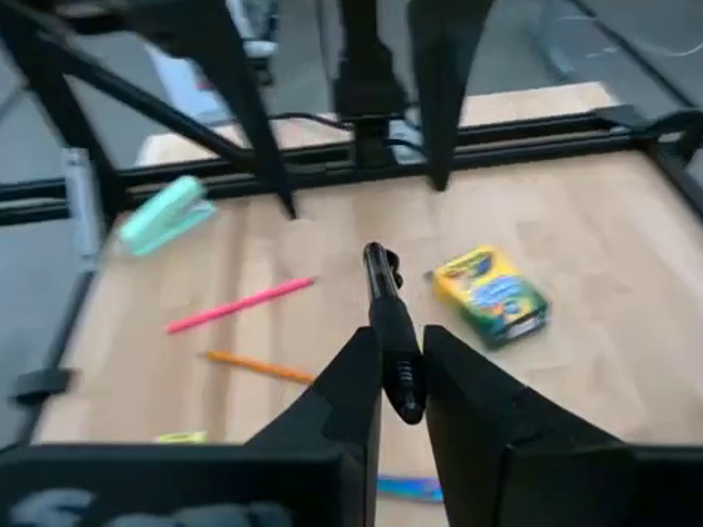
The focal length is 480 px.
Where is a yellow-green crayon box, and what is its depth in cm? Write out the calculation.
Position in the image: (502, 305)
Endpoints: (457, 259), (525, 333)
Size in the image = √((525 − 457)² + (333 − 259)²) = 100 px
True size ≈ 10.2 cm
Distance = focal length × true size / size in the image = 480 × 10.2 / 100 = 49.0 cm
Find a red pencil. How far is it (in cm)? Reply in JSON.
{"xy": [298, 283], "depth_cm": 54.1}
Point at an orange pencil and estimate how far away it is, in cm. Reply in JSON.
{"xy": [292, 373], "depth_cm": 46.2}
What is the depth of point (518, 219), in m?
0.579
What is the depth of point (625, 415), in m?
0.409
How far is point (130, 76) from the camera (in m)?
2.772
